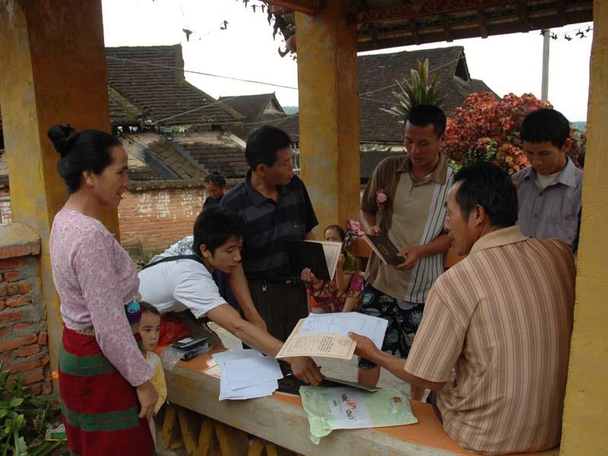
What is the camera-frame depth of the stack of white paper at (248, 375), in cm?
243.8
